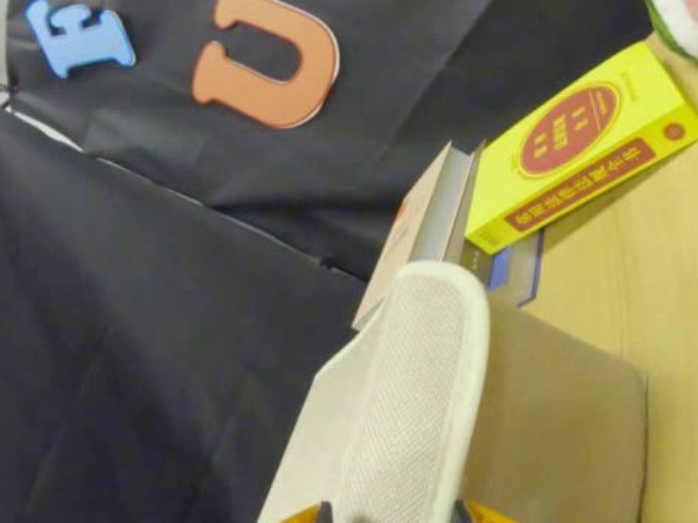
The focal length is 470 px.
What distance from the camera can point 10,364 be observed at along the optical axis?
82.3 cm

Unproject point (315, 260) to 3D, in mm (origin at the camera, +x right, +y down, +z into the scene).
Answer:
(-82, -5, 1152)

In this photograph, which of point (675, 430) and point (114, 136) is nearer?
point (675, 430)

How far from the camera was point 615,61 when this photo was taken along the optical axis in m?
0.40

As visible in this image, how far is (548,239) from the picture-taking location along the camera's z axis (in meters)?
0.47

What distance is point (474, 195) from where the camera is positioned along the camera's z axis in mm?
508

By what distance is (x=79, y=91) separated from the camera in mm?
1015

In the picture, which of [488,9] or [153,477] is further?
[153,477]

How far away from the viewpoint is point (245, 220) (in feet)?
3.79

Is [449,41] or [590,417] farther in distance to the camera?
[449,41]

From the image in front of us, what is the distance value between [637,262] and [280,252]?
0.91 metres

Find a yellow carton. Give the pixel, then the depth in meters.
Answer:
[585, 147], 0.370 meters

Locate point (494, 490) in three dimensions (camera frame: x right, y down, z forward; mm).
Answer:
(51, 94, 144)

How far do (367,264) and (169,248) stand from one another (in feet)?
1.59

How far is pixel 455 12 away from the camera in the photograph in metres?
0.61

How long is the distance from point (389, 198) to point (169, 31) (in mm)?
641

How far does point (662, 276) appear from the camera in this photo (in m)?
0.27

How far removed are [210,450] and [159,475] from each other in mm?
136
